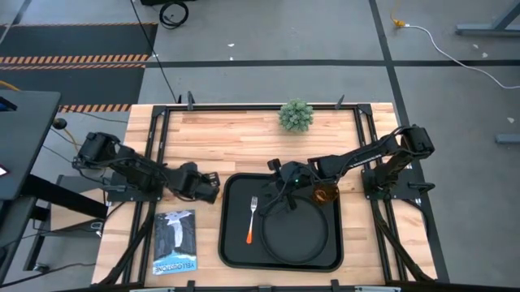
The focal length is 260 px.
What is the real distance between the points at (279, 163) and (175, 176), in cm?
33.3
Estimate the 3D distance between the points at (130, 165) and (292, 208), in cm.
50.1
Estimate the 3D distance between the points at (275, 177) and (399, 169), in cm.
39.9
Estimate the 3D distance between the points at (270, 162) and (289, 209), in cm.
16.3
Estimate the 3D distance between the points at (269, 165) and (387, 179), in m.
0.411
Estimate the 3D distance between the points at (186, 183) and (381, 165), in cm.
66.0
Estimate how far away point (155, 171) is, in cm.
73.6
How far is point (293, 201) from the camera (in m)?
0.860
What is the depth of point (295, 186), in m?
0.814
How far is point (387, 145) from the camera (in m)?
0.669
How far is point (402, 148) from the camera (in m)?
0.744
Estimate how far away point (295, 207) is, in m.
0.855
